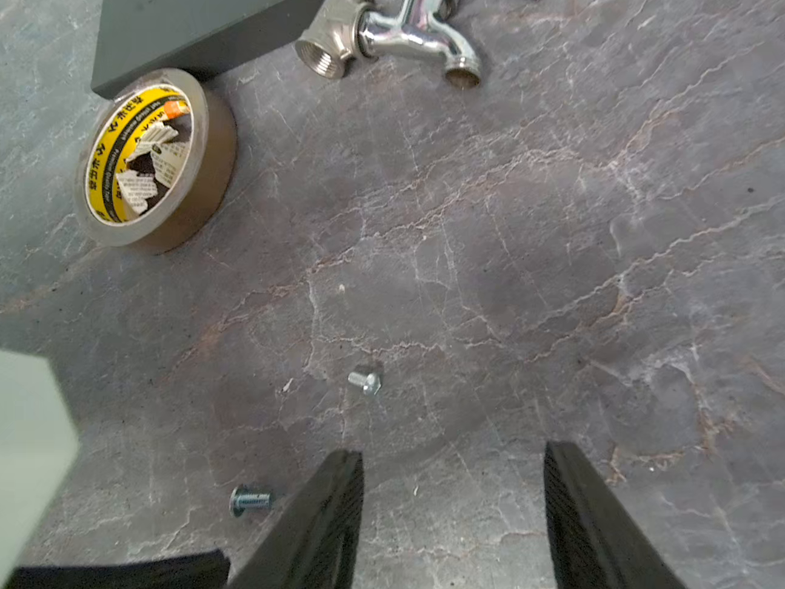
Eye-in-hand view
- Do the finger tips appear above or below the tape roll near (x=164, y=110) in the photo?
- The finger tips appear below the tape roll near (x=164, y=110) in the photo.
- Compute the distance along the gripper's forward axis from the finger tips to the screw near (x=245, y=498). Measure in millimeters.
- Around 51 mm to go.
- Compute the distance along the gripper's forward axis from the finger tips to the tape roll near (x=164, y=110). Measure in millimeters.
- Around 203 mm to go.
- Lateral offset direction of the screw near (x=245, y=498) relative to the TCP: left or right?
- Left for the screw near (x=245, y=498).
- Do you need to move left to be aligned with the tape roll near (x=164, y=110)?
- yep
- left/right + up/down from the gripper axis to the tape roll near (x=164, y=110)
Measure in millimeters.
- It's 185 mm left and 45 mm up in the gripper's frame.
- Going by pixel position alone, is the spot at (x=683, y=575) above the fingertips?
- Nope.
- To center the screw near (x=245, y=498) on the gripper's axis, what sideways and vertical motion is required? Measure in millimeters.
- In the gripper's frame, pointing the fingers straight at the screw near (x=245, y=498) calls for a shift of 92 mm left and 84 mm down.
